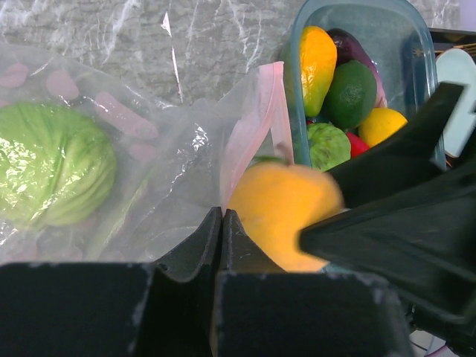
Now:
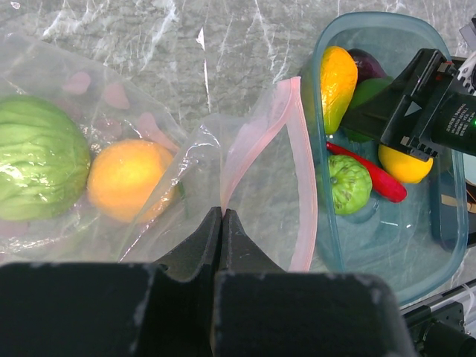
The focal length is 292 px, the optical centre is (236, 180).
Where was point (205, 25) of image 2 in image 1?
[170, 9]
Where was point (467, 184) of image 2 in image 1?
[447, 156]
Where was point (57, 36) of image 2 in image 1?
[5, 30]
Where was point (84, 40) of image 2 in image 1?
[36, 33]
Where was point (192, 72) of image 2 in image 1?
[159, 61]
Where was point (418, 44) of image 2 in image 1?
[393, 18]
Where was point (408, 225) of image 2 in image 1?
hidden
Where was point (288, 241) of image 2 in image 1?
hidden
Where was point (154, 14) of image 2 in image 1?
[112, 0]
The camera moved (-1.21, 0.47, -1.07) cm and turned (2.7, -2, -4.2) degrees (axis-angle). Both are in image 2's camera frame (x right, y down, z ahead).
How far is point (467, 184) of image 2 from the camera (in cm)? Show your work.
In image 1: (447, 156)
Lens distortion: small
Corrected for the turn = (447, 156) rotated by (-2.7, 2, 4.2) degrees = (463, 186)
Shift in x = 463 - 467 = -4 px, too small to triangulate
Depth by eye ≈ 55.5 cm
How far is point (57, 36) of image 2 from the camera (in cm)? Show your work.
In image 1: (5, 30)
Lens distortion: small
Corrected for the turn = (5, 30) rotated by (-2.7, 2, 4.2) degrees = (37, 35)
Shift in x = 37 - 57 = -20 px
Pixels from centre = 37 - 236 = -199 px
Depth = (focal length * move right - pixels from centre * move ahead) / shift = (292 * (-1.21) - (-199) * (-1.07)) / (-20) = (-353.32 - 212.93) / (-20) = -566.25 / (-20) = 28.3 cm
